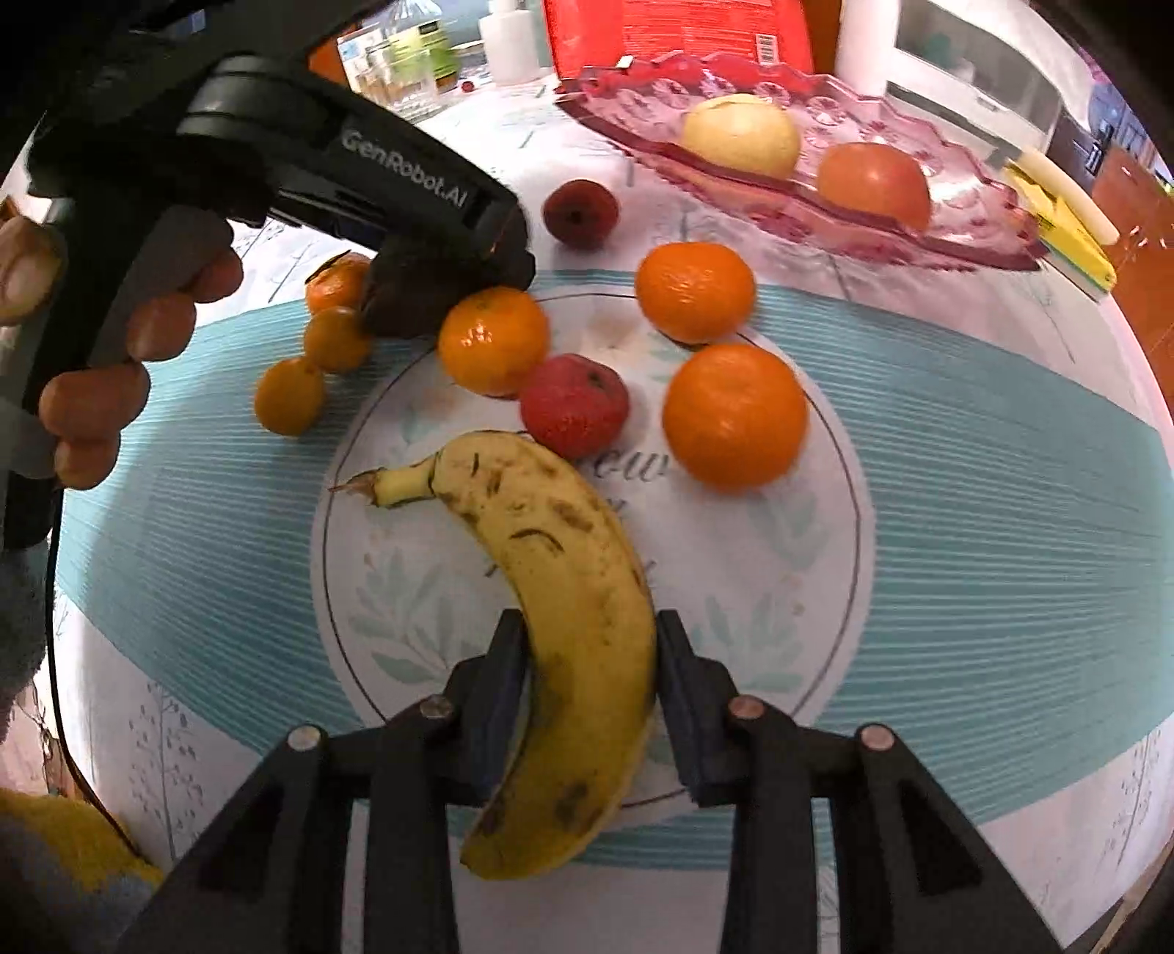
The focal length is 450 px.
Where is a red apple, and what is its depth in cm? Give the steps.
Location: (572, 398)
Edge pixels: (529, 377), (618, 432)
Apparent span = sqrt((618 - 529)^2 + (432 - 377)^2) = 105 px
Actual span: about 3.2 cm
Depth = focal length * actual span / apparent span = 450 * 3.2 / 105 = 13.7 cm
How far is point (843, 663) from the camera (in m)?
0.119
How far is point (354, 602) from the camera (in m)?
0.140
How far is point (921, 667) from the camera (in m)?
0.114
